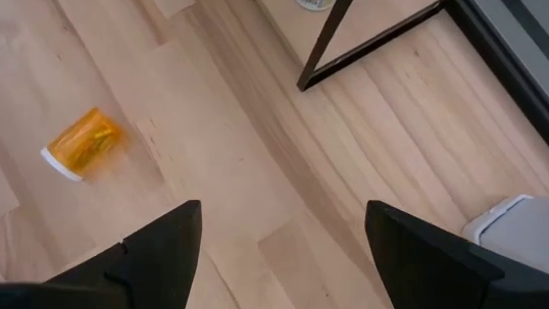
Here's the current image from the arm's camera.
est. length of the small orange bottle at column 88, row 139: 68 mm
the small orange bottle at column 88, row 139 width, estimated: 38 mm
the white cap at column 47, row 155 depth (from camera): 307 mm
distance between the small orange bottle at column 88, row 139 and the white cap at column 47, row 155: 38 mm
